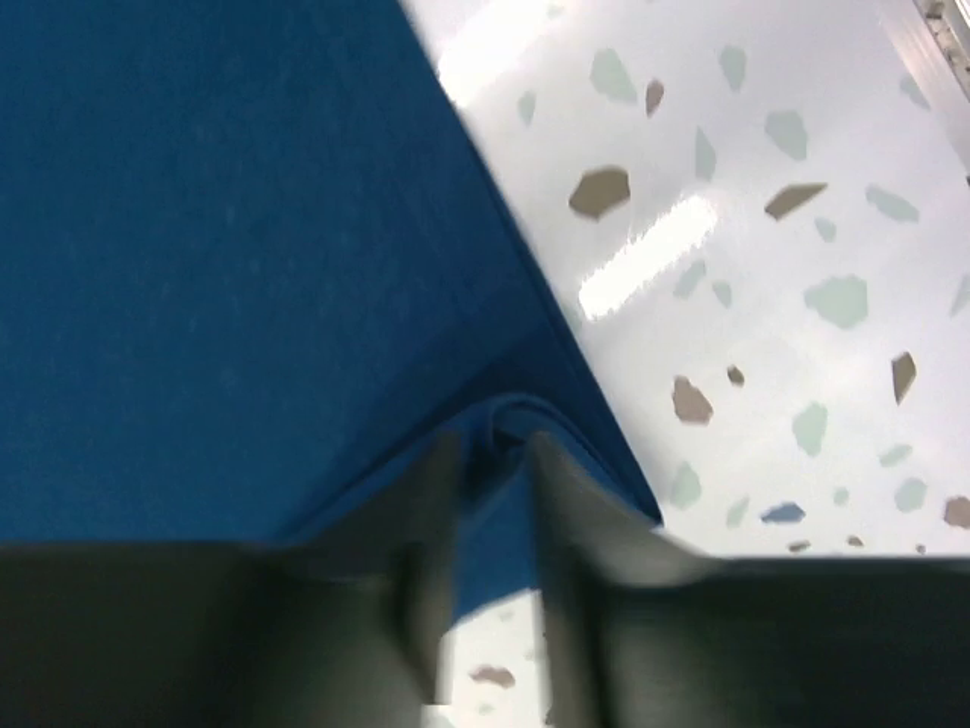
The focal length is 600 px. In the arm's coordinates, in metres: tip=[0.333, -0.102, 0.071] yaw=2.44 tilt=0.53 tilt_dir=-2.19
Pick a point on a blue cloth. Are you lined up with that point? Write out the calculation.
Blue cloth: pixel (267, 269)
Where the gripper would land: (502, 365)
Error right in the image: about -0.077 m
Error up in the image: about 0.033 m
Image right, in the arm's axes = (cos(yaw), sin(yaw)) = (cos(2.44), sin(2.44)) = (-0.764, 0.645)
Image up, in the arm's axes = (-sin(yaw), cos(yaw)) = (-0.645, -0.764)
Move = error right * image right + error up * image up = -0.077 * (-0.764, 0.645) + 0.033 * (-0.645, -0.764) = (0.038, -0.075) m
Target = tip + move = (0.333, -0.102) + (0.038, -0.075) = (0.371, -0.177) m
Distance to move = sqrt(0.038^2 + (-0.075)^2) = 0.084 m
Lined up (within 0.02 m)? 0.084 >= 0.02, so no
